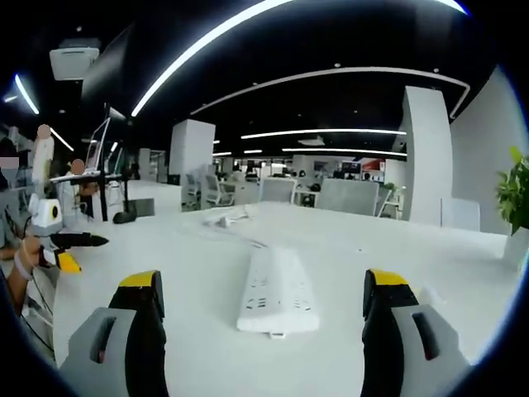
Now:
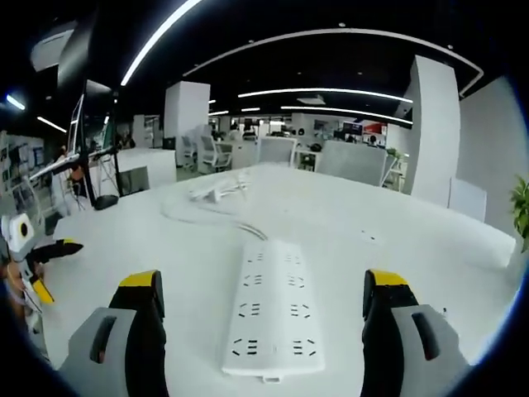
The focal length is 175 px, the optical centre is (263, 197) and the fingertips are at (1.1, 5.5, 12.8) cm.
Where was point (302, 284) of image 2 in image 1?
[303, 286]
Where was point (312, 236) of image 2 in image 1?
[309, 251]
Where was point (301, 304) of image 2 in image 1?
[302, 299]
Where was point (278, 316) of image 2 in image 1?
[281, 305]
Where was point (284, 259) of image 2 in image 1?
[287, 265]
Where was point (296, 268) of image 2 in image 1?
[298, 273]
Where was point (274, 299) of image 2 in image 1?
[278, 293]
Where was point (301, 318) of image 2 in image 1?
[302, 310]
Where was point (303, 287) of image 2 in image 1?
[304, 287]
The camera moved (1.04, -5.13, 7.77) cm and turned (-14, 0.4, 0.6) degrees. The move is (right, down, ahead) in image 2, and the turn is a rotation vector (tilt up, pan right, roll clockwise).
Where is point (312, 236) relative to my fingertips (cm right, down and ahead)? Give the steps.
Same point in image 1: (309, 251)
Lens distortion: small
Corrected for the turn = (309, 251) rotated by (14, -0.4, -0.6) degrees = (306, 206)
Parallax in y = 206 - 236 = -30 px
Pixels from centre = 206 - 197 = 9 px
Depth = (focal length * move down - pixels from centre * move ahead) / parallax = (175 * (-5.13) - 9 * 7.77) / (-30) = (-897.75 - 69.93) / (-30) = -967.68 / (-30) = 32.3 cm
Right of the camera ≈ 9.4 cm
Down from the camera ≈ 7.7 cm
Offset = (right, down, depth) - fingertips = (9.4, 7.7, 32.3) - (1.1, 5.5, 12.8) = (8.3, 2.2, 19.5) cm
Would closing now pinch that exact spot? no
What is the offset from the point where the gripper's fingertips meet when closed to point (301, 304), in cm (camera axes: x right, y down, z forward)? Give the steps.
Same point in image 1: (302, 299)
Lens distortion: too large to triangulate
Depth by eye ≈ 15.3 cm
Right of the camera ≈ 3.9 cm
Down from the camera ≈ 11.1 cm
Offset = (right, down, depth) - fingertips = (3.9, 11.1, 15.3) - (1.1, 5.5, 12.8) = (2.8, 5.6, 2.5) cm
Would closing now pinch that exact spot? no
